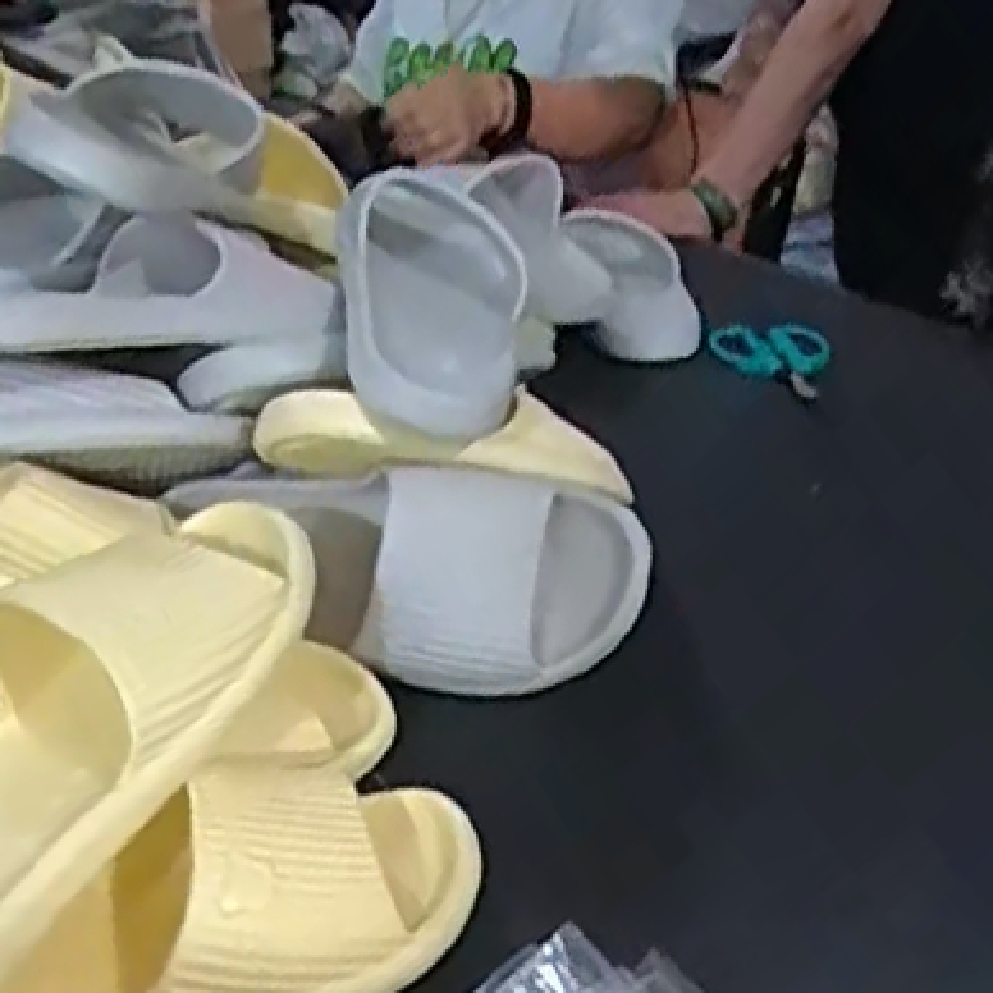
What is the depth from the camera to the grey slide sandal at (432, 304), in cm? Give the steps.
Opposite edges: (432, 177), (432, 438)
Real size parallel to the image plane ≈ 13.6 cm
Apparent size = 438 - 177 = 261 px
Focal length ≈ 1430 px
Distance from the camera = focal length · real size / apparent size = 1430 · 13.6 / 261 = 74.5 cm
